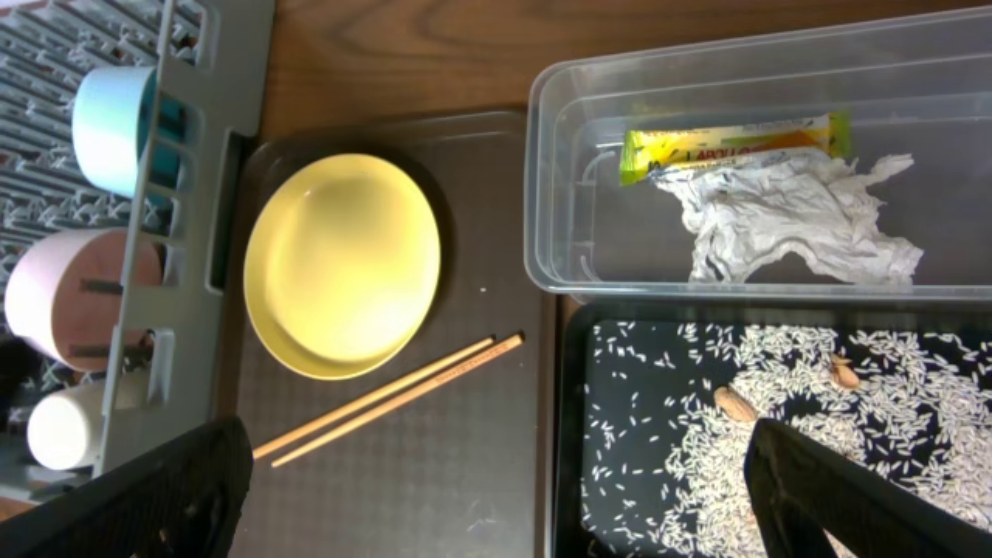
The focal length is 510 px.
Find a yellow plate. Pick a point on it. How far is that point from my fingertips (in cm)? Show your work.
Where the fingertips would meet: pixel (490, 461), depth ≈ 9.5 cm
Yellow plate: pixel (343, 258), depth ≈ 42.5 cm
Ahead = object depth − fingertip depth = 42.5 − 9.5 = 33.0 cm
Right of the fingertips ≈ -12.5 cm
Down from the fingertips ≈ -5.1 cm
Total distance = √(ahead² + right² + down²) = √(33.0² + (-12.5)² + (-5.1)²) = 35.7 cm
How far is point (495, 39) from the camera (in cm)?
41.6
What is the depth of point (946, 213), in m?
0.298
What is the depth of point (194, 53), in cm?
43.2
